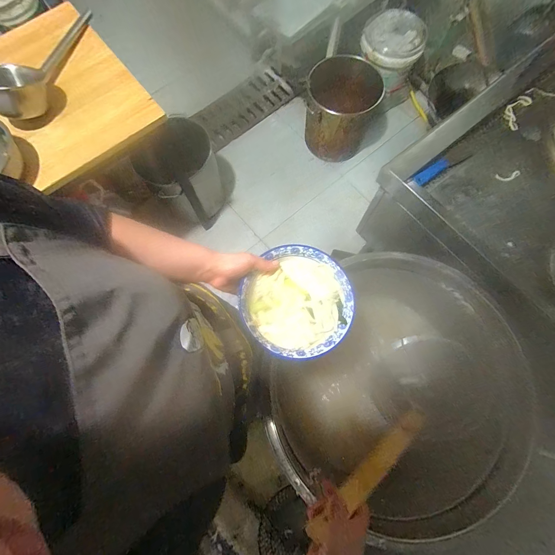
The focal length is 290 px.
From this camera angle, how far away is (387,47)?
1410mm

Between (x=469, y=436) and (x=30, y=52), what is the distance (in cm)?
157.6

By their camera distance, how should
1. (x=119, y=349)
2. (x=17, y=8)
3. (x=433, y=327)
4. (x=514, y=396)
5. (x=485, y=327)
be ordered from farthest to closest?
(x=17, y=8) > (x=433, y=327) > (x=485, y=327) > (x=514, y=396) > (x=119, y=349)

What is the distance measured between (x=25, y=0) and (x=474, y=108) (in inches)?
83.42

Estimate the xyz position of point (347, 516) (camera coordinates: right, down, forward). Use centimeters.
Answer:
(10.4, 35.7, 42.9)

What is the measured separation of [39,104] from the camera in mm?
768

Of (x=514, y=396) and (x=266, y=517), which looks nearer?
(x=514, y=396)

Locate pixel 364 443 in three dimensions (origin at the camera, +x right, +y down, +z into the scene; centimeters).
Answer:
(20.6, 39.3, 67.8)

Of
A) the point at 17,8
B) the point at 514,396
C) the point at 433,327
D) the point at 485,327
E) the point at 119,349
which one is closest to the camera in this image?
the point at 119,349

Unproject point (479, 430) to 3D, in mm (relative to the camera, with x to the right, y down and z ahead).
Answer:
(420, 320, 598)

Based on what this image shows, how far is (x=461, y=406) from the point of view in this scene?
64.0 cm

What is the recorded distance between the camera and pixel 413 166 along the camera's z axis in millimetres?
742

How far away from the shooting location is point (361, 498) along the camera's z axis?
45.2cm

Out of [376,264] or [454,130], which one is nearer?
[376,264]

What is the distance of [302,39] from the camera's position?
1.465 m

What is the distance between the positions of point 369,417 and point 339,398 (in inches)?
3.41

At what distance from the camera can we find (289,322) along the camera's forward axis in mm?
519

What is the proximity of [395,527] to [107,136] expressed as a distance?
115.5 centimetres

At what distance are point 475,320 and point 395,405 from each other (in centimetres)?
28.3

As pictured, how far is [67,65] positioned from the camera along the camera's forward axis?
2.858 ft

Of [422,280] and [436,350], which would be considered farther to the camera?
[422,280]

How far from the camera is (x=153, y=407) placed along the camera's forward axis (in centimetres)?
21.4

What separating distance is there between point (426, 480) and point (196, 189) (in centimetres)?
141.5
